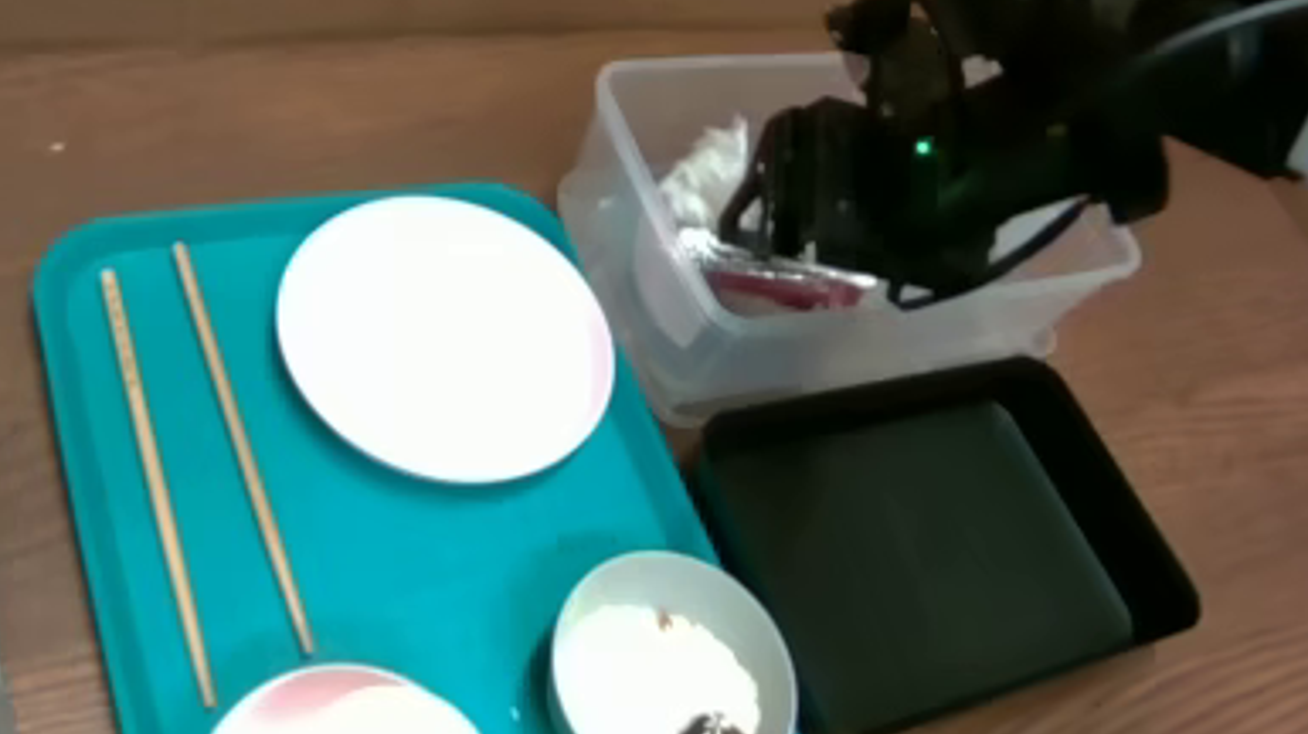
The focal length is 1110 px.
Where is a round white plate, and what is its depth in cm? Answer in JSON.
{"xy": [446, 344], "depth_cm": 61.1}
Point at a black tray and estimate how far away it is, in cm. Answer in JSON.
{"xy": [935, 535], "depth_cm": 64.1}
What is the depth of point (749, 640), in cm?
53.9
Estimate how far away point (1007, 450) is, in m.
0.69
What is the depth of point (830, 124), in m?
0.48
